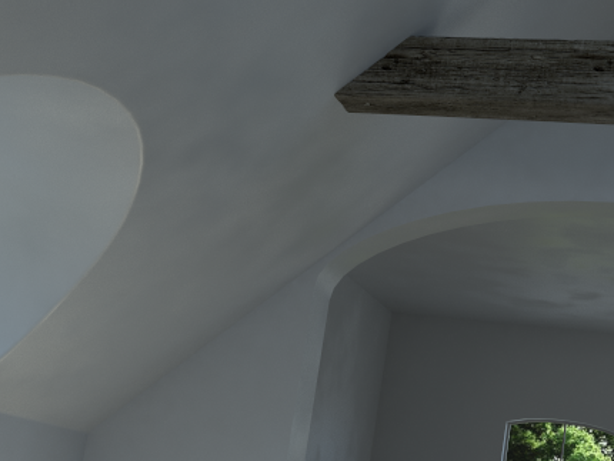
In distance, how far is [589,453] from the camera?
1038 centimetres

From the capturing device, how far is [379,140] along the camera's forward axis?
519cm

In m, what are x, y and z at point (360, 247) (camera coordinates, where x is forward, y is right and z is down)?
(5.90, 0.25, 0.08)

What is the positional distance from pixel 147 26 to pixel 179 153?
741mm

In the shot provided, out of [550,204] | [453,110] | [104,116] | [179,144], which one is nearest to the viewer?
[104,116]

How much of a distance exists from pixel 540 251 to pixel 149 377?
315 centimetres

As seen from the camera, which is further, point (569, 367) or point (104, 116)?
point (569, 367)

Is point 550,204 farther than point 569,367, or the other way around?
point 569,367

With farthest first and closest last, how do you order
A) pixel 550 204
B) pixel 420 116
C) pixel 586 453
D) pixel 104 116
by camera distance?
pixel 586 453 → pixel 550 204 → pixel 420 116 → pixel 104 116

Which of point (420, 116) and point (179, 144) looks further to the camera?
point (420, 116)

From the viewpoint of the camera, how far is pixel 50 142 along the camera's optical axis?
4.34 metres

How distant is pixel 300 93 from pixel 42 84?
3.36 ft

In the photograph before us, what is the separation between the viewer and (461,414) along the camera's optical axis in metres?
10.7

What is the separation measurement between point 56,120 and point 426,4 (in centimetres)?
135

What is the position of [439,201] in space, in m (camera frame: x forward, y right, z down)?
(5.77, 0.60, -0.13)

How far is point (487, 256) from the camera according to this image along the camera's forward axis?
8391 millimetres

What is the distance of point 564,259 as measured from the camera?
8137mm

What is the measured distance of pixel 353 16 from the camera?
4.31 metres

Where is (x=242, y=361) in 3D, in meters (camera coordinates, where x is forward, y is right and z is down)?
(5.86, -0.30, 0.61)

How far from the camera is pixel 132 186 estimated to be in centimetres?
442

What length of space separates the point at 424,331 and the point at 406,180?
5435 millimetres

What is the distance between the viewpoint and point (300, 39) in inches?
167

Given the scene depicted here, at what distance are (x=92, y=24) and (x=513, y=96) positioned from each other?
62.2 inches
